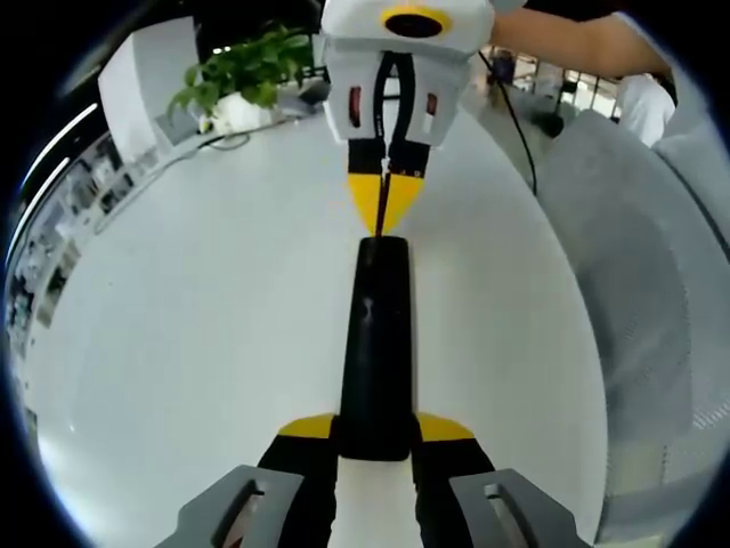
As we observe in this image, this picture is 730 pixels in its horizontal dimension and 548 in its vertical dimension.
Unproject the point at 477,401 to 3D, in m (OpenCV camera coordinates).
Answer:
(0.061, 0.066, 0.129)

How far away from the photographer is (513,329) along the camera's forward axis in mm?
154

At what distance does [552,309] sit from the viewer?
0.525 ft

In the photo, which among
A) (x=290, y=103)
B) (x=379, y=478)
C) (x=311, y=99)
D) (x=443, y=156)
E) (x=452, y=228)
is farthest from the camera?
(x=311, y=99)

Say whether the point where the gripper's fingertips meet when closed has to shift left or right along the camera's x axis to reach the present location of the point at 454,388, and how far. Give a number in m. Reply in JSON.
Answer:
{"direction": "right", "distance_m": 0.050}

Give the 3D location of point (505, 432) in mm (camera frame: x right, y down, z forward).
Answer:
(79, 85, 116)

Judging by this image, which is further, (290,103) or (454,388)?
(290,103)

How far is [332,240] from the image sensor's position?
0.207 metres

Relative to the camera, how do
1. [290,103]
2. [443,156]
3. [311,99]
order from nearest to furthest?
[443,156], [290,103], [311,99]

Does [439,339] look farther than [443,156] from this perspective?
No

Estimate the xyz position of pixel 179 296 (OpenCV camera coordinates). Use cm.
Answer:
(-19.5, 0.3, 18.1)

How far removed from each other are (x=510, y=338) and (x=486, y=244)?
0.090m

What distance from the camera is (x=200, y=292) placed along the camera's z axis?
18.2 cm

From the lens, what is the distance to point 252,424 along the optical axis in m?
0.124

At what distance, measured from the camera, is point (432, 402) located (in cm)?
13.1

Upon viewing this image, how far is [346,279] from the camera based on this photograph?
0.600 feet

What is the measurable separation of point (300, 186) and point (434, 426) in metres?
0.280

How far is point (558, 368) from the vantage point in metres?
0.134

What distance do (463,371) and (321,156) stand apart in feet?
1.092

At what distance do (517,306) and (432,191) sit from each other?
15.5 centimetres

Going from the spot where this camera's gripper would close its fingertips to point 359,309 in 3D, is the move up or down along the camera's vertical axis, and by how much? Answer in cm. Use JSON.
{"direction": "up", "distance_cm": 4.0}

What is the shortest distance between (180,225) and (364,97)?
12.16 inches

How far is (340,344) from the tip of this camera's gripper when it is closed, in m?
0.041

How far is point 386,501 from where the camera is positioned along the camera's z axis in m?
0.099

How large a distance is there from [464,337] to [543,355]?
6.4cm

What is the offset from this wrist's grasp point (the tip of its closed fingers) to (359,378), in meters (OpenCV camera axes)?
(-0.007, -0.003, 0.005)

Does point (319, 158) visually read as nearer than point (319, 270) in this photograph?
No
